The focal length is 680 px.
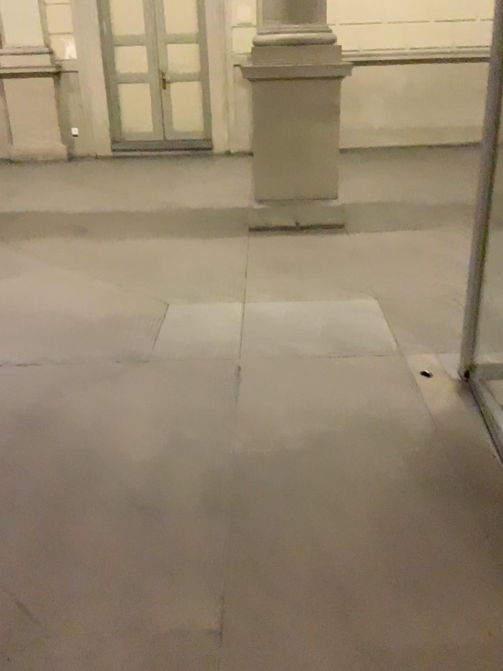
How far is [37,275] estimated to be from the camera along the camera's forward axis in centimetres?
493

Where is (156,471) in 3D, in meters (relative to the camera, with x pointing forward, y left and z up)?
(2.63, 0.36, -0.52)

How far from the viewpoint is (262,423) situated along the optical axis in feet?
9.66

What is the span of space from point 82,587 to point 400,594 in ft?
3.08

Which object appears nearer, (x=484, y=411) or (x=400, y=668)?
(x=400, y=668)

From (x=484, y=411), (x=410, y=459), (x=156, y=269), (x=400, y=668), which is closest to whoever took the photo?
(x=400, y=668)

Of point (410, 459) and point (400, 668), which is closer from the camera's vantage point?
point (400, 668)

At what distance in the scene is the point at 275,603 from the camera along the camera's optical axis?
6.46 ft

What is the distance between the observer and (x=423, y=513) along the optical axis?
7.61 ft

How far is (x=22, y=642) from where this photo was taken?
6.12ft

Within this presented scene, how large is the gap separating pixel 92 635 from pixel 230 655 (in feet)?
1.27

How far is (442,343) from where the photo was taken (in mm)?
3640

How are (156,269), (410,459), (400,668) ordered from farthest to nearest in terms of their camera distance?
1. (156,269)
2. (410,459)
3. (400,668)

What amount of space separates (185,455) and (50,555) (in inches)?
27.6

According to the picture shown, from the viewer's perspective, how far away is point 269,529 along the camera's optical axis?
228 cm

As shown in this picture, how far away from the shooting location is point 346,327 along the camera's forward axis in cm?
386

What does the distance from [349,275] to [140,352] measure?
1719mm

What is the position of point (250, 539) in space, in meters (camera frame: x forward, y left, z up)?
(2.24, 0.00, -0.67)

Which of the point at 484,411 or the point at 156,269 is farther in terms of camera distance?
the point at 156,269

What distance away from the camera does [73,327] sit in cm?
403

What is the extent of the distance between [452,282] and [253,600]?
10.2ft

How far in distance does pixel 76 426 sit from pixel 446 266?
299 cm

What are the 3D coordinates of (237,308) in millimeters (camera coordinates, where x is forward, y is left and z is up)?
(4208, 88, 169)
